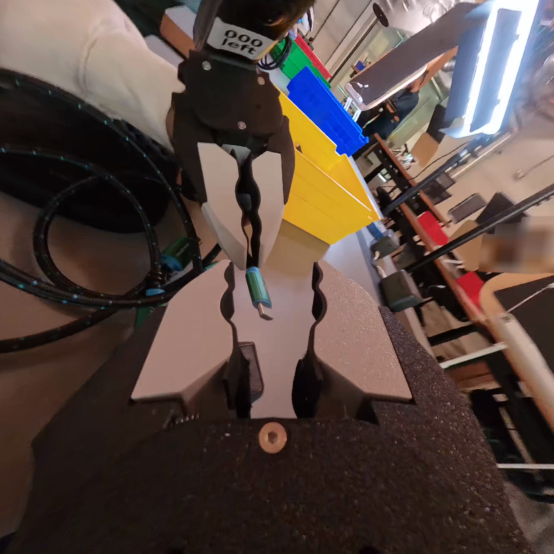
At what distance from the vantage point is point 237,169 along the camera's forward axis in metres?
0.170

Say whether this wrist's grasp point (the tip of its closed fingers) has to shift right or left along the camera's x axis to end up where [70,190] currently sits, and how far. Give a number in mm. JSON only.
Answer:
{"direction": "left", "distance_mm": 142}

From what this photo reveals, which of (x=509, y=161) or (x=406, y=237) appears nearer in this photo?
(x=406, y=237)

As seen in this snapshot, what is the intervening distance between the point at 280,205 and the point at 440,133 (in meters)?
2.881

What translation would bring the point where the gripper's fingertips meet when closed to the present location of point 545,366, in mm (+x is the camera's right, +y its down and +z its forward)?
(341, 121, 149)

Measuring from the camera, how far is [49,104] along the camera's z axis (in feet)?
0.626

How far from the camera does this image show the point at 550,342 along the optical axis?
0.992ft

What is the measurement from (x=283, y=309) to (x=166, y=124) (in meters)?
0.215

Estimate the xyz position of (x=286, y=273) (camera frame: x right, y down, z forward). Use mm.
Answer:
(14, -5, 322)

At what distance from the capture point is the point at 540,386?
28.8 centimetres

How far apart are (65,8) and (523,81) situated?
5.856m

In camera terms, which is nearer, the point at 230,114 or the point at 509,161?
the point at 230,114

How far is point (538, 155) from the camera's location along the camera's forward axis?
3968 mm

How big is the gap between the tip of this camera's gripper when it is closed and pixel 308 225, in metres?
0.285

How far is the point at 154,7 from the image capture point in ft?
2.010

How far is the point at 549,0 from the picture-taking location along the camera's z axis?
2723 millimetres

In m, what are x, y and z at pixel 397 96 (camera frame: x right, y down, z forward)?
(1.941, -2.897, 3.737)

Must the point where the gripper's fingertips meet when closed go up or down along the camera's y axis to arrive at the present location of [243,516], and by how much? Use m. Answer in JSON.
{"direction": "down", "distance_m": 0.049}

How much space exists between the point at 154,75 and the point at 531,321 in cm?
52.7

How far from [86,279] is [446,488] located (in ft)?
0.670

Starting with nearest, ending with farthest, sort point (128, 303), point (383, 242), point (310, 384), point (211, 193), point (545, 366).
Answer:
point (128, 303) < point (211, 193) < point (310, 384) < point (545, 366) < point (383, 242)

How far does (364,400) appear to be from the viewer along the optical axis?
62 mm

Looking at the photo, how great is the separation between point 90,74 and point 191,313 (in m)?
0.236

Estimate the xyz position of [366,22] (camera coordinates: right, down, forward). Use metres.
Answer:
(1.834, -5.228, 4.773)

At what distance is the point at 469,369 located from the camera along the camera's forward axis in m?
2.125

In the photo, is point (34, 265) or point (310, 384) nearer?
point (34, 265)

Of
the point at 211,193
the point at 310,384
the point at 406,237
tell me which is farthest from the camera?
the point at 406,237
